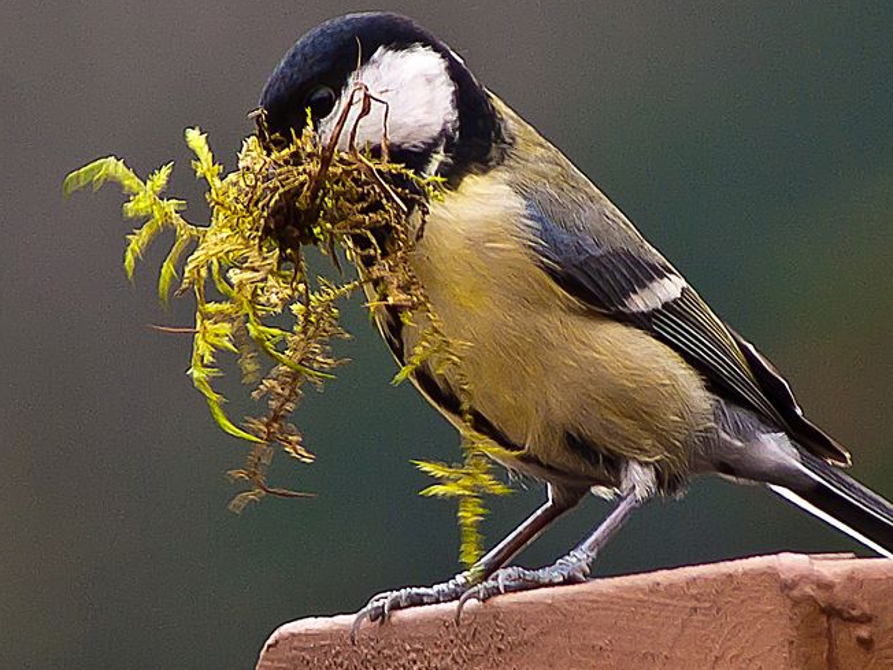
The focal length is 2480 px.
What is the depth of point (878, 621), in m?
0.257
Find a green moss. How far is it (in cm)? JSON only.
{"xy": [289, 296], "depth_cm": 32.6}
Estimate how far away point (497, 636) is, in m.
0.299
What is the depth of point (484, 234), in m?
0.359
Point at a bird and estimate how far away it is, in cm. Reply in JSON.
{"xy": [555, 319], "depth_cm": 36.0}
